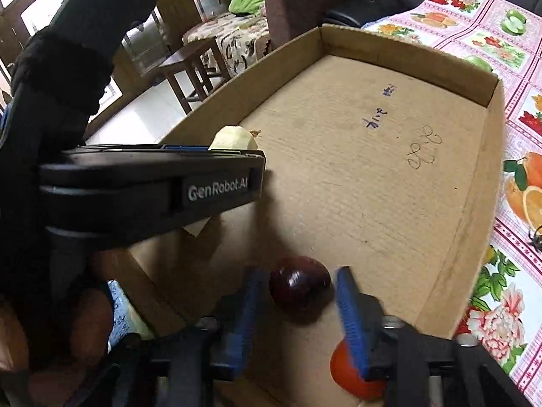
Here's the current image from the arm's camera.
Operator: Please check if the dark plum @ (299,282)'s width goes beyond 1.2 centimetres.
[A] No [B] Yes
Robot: [B] Yes
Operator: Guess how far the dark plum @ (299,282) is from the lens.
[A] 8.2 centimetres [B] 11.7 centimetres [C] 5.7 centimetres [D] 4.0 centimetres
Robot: [B] 11.7 centimetres
